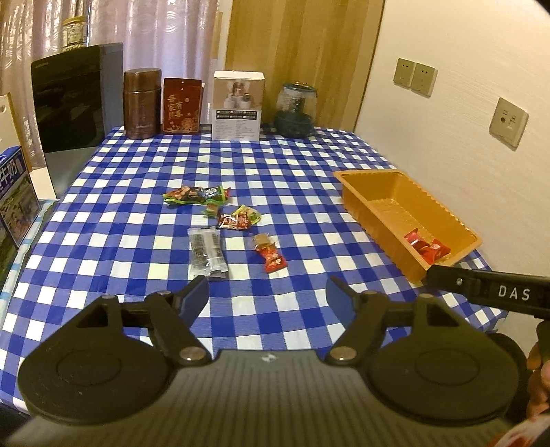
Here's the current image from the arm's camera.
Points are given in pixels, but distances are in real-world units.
The point at (321, 104) and the point at (152, 169) sit about 59.5 cm from each other.
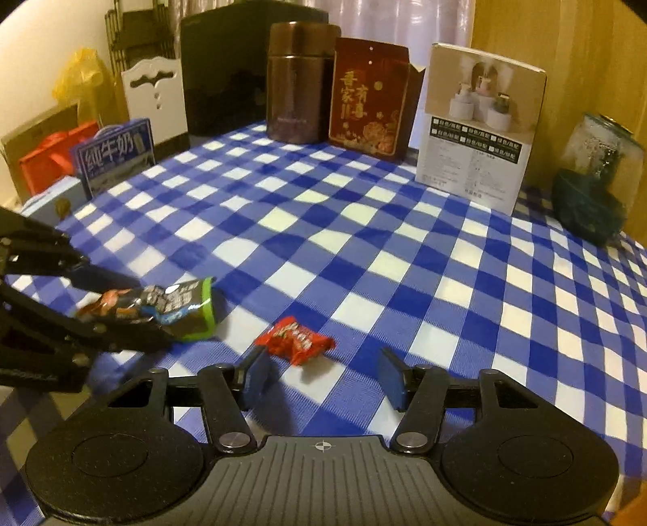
The point at (394, 366) and the point at (444, 334) sit about 8.6 cm from each other.
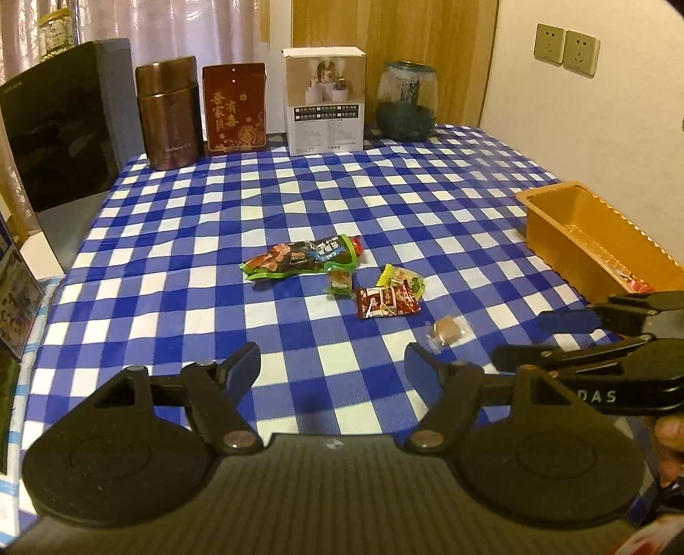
The point at (412, 217) and the point at (408, 308) sit about 15.6 cm from each other.
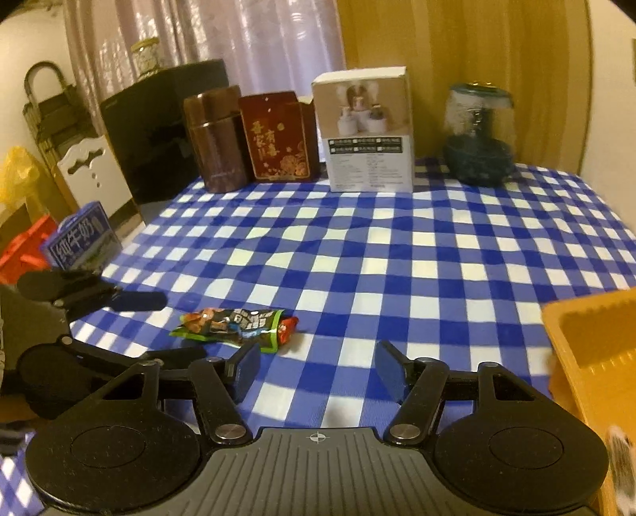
The point at (565, 253) and the point at (167, 313) sit about 47.6 cm from each other.
